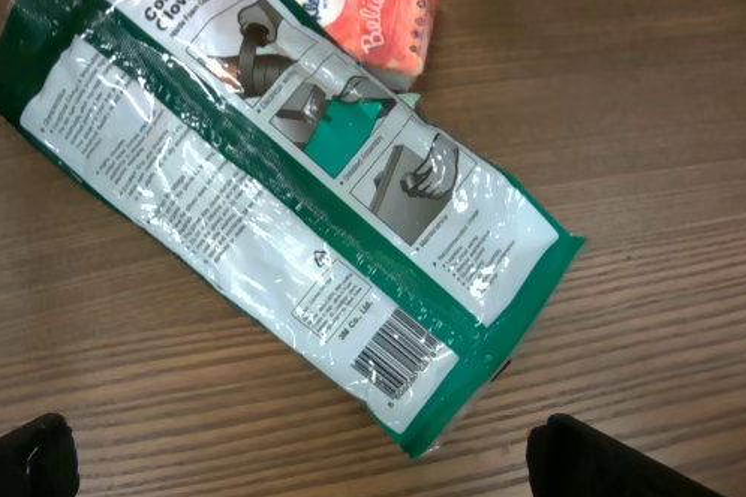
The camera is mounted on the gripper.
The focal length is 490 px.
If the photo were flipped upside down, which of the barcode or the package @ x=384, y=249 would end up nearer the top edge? The barcode.
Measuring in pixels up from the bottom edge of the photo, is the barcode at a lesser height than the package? Yes.
